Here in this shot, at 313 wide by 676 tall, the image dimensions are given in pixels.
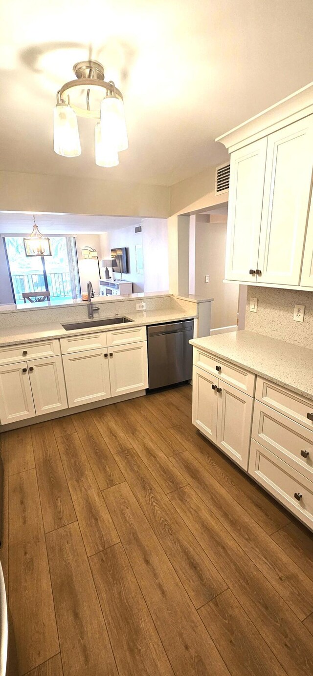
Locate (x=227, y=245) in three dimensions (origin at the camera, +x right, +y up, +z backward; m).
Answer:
(0.55, 0.71, -2.17)

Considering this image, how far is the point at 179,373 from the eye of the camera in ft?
11.1

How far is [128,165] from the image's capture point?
2725 millimetres

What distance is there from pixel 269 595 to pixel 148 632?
0.59m

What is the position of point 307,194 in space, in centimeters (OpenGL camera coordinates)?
(84, 79, -156)

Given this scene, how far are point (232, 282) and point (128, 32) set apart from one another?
59.3 inches

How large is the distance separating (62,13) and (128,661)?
2.50 m

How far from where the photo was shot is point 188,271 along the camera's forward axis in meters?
3.63

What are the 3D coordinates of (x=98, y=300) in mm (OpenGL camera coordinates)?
(-688, 438, -3322)

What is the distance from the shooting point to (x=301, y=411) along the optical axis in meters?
1.49

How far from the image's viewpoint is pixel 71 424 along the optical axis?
2.77m

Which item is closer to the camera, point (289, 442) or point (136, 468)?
point (289, 442)

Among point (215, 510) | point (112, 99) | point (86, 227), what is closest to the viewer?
point (112, 99)

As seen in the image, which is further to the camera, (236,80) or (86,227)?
(86,227)

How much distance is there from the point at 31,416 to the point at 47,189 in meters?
2.22

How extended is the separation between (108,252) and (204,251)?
5.13 metres

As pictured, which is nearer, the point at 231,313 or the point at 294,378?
the point at 294,378

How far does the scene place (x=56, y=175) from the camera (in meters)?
2.81

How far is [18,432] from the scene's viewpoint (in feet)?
8.75

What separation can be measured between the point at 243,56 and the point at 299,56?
0.26 m

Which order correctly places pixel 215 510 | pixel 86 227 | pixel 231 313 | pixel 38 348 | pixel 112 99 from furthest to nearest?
1. pixel 86 227
2. pixel 231 313
3. pixel 38 348
4. pixel 215 510
5. pixel 112 99

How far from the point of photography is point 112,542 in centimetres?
162

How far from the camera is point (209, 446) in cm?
239
